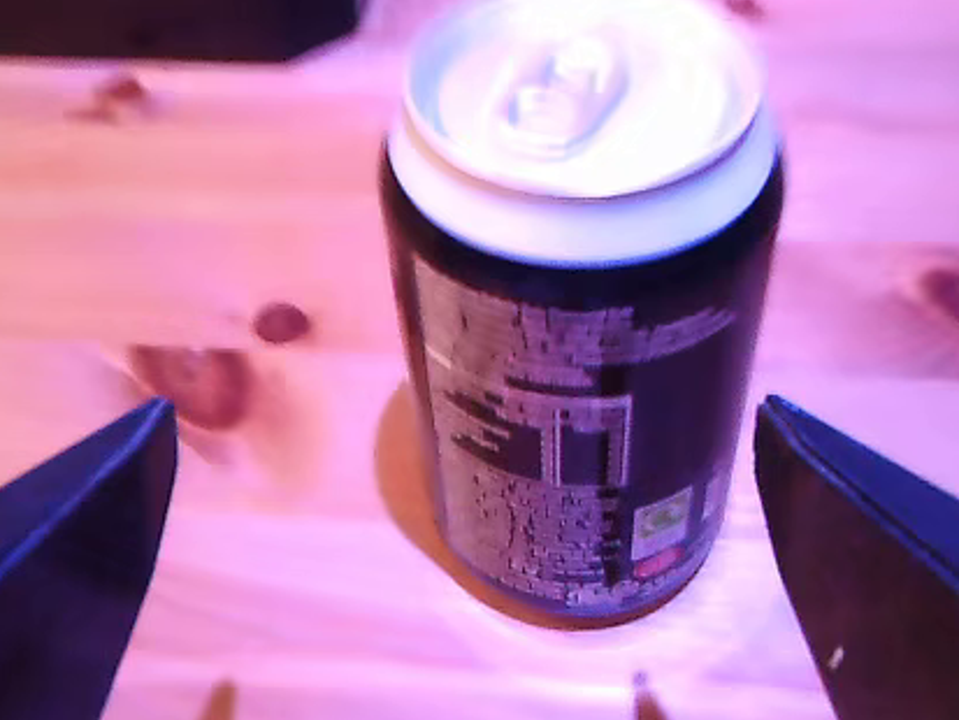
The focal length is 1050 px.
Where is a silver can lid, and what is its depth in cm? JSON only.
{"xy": [590, 87], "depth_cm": 15.3}
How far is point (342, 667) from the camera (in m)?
0.206
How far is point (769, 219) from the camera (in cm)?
15.2
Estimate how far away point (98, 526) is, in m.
0.108
